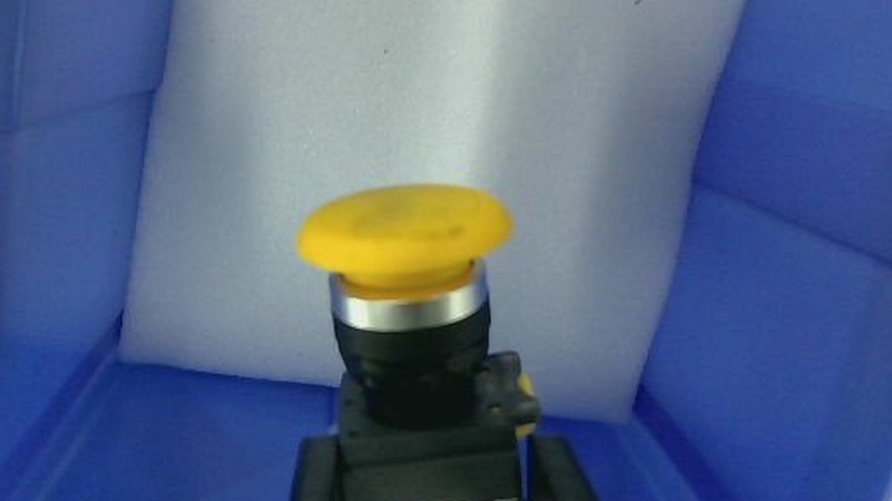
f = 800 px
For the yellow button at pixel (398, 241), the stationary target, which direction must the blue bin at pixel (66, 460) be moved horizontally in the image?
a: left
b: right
b

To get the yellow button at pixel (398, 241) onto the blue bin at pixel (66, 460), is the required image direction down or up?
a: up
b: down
b

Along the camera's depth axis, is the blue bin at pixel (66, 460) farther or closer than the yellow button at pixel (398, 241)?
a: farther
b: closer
a

